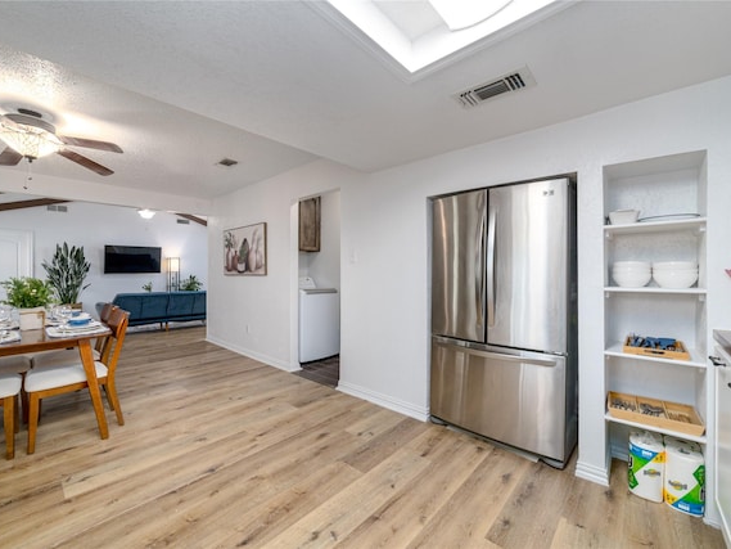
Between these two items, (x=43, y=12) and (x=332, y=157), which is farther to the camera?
(x=332, y=157)

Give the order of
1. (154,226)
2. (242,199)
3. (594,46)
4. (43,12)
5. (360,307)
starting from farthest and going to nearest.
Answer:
(154,226)
(242,199)
(360,307)
(594,46)
(43,12)

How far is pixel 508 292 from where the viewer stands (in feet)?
7.30

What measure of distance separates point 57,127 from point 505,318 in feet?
12.8

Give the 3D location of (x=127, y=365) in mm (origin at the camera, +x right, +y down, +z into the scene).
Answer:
(-3092, 1183, 4025)

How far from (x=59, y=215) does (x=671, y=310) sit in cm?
999

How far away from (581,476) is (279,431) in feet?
6.54

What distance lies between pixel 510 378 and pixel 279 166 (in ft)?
10.5

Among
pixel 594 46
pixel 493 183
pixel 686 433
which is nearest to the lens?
pixel 594 46

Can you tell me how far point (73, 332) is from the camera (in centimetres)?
229

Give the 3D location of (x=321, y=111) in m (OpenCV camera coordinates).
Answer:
(-0.26, -0.96, 1.89)

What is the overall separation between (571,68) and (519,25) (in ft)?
1.53

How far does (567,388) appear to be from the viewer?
2.06m

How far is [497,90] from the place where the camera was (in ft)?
5.67

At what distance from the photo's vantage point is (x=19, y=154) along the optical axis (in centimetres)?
255

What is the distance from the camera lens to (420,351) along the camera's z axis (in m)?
2.75

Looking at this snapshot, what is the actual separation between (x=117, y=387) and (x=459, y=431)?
338 centimetres

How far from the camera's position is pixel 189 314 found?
22.3 feet

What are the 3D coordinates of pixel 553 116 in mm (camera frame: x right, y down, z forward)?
(1137, -964, 2021)

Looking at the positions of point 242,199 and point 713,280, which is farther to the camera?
point 242,199

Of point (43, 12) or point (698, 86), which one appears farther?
point (698, 86)

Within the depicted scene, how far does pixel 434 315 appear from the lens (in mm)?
2636

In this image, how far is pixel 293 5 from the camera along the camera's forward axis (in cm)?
115
